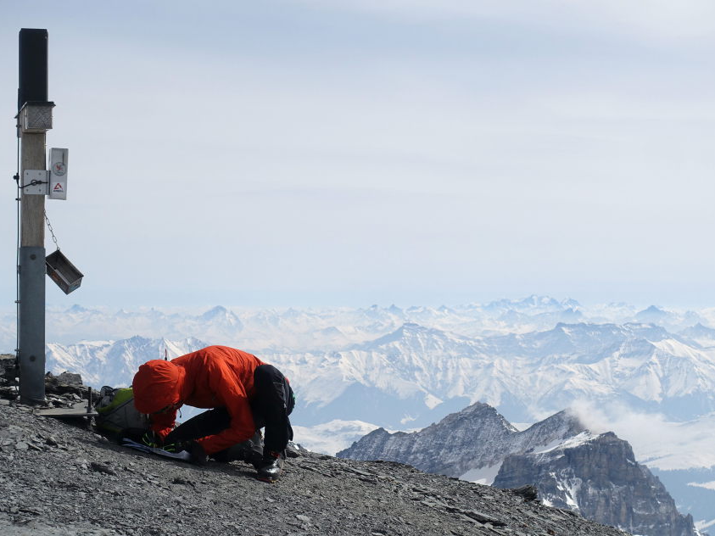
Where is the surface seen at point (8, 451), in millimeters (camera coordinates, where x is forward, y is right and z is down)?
(10188, -4312, 2273)

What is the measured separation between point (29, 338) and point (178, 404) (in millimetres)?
2792

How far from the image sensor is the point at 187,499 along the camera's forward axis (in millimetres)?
10086

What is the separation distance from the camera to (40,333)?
12.8 meters

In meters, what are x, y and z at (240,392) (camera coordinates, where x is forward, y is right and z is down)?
(11.98, -1.71, 1.82)

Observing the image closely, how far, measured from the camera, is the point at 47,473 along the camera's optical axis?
978cm

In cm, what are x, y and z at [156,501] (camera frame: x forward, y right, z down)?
(970, -238, 276)

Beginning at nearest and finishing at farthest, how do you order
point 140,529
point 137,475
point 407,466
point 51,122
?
point 140,529, point 137,475, point 51,122, point 407,466

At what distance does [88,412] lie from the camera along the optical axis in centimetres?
1255

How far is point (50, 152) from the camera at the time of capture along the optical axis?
12.6m

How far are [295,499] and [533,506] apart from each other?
5817 mm

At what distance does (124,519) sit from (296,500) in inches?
116

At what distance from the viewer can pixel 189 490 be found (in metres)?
10.5

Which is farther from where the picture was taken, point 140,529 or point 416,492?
point 416,492

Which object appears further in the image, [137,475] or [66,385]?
[66,385]

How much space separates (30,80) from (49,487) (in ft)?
21.6

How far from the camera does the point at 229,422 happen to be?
12.3m

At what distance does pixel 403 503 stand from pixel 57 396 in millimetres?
6060

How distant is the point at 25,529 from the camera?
8221 millimetres

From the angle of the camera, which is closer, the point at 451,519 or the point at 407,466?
the point at 451,519

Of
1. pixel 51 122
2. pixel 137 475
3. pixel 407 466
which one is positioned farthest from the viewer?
pixel 407 466

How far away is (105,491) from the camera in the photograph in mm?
9635

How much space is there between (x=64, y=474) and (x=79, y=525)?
4.69 feet
